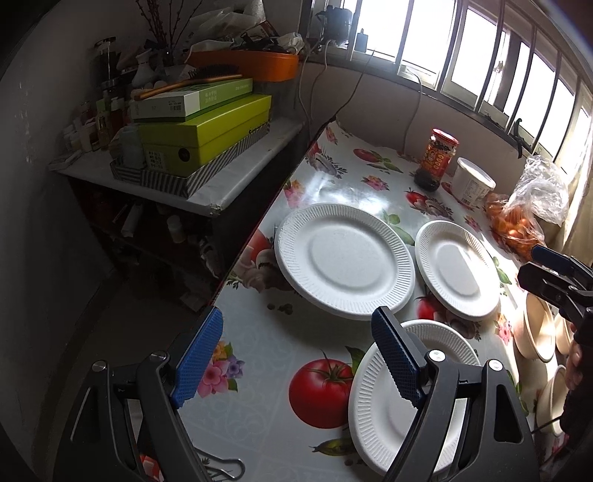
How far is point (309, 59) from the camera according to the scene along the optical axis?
486mm

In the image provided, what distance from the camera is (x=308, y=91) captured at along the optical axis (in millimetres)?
553

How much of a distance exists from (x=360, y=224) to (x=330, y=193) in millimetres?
83

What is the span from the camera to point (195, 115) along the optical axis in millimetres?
298

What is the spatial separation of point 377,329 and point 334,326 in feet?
0.385

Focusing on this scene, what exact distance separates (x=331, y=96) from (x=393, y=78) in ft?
0.637

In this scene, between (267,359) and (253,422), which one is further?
(267,359)

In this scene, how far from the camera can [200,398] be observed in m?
0.152

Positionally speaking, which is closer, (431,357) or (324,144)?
(431,357)

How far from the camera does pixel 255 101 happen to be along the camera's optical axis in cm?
39.8

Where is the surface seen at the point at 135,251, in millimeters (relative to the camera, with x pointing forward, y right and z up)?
(714, -607, -13)

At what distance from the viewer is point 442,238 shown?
0.311m

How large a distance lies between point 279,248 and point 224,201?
143 millimetres

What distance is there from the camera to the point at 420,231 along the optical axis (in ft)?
0.996

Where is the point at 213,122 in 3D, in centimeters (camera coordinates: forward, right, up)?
(30.4, -12.8, 19.8)

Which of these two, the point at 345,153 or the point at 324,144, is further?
the point at 345,153

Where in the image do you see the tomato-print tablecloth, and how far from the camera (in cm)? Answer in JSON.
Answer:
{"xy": [259, 356], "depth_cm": 18.7}

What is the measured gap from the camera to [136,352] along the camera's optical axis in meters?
0.677
